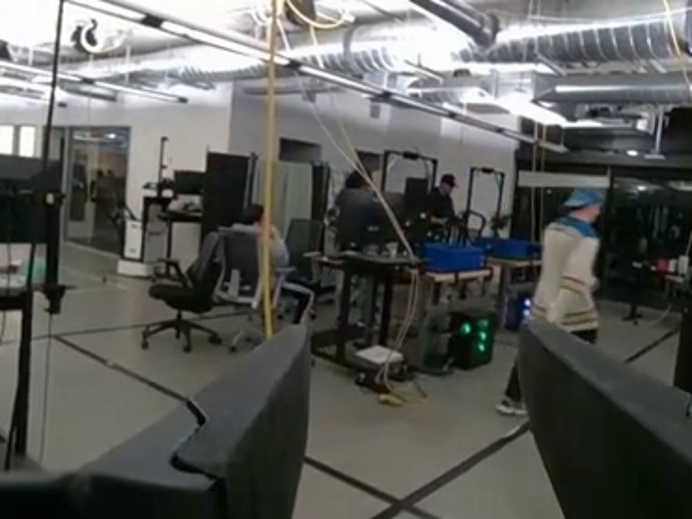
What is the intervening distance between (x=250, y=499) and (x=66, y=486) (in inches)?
1.52

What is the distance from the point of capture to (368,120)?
6027mm

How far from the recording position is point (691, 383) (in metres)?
1.20

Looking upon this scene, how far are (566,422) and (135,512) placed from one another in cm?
6.3

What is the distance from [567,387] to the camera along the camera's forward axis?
0.09 meters

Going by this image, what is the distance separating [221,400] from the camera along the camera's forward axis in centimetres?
7.4

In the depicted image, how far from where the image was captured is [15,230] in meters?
2.53

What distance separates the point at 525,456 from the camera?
11.975 feet

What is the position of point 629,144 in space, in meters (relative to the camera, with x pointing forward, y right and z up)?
(5.551, 2.656, 1.077)

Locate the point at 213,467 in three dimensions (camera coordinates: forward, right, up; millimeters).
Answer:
(60, -13, -20)

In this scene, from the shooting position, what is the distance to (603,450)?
76 millimetres

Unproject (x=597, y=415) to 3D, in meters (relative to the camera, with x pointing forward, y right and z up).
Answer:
(0.077, 0.032, -0.020)

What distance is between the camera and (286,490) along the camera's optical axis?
0.09 metres

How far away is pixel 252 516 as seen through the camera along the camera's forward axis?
0.07m
